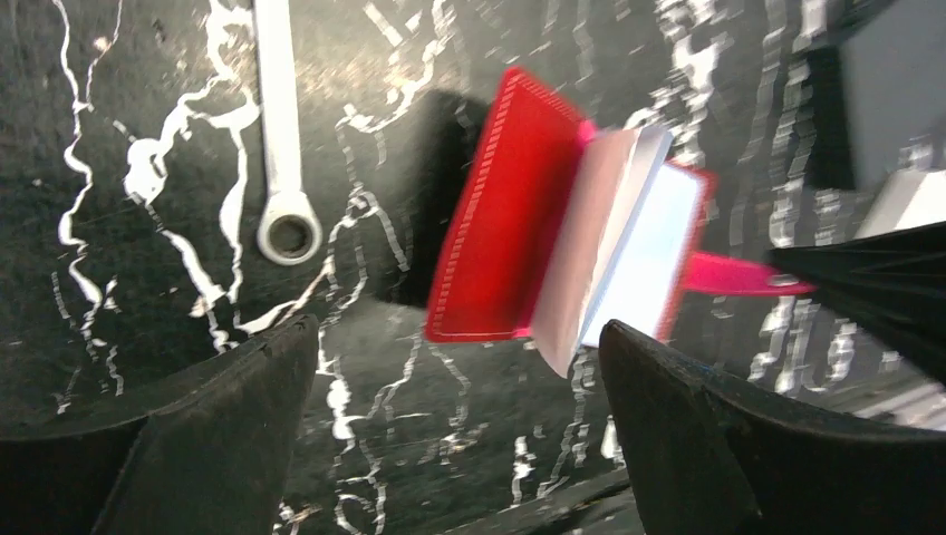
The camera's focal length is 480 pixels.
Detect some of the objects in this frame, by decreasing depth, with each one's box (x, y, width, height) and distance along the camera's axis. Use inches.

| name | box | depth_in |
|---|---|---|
| dark gray box | [805, 0, 141, 189] | 11.4 |
| red notebook | [425, 68, 363, 309] | 7.1 |
| silver wrench | [254, 0, 68, 266] | 7.0 |

